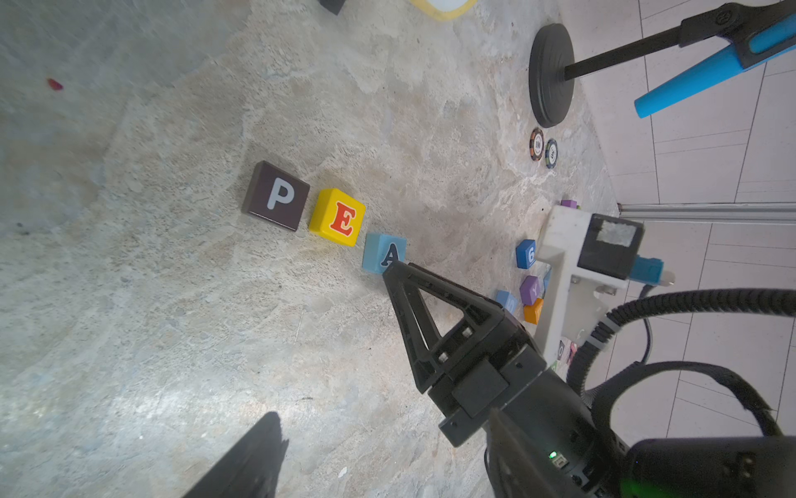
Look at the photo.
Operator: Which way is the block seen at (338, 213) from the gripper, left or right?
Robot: In the photo, the block seen at (338, 213) is found to the left of the gripper.
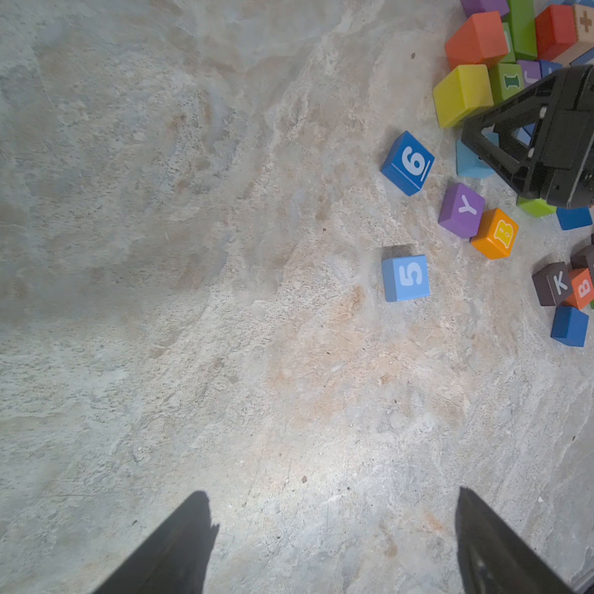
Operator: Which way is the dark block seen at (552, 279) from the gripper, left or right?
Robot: In the photo, the dark block seen at (552, 279) is found to the right of the gripper.
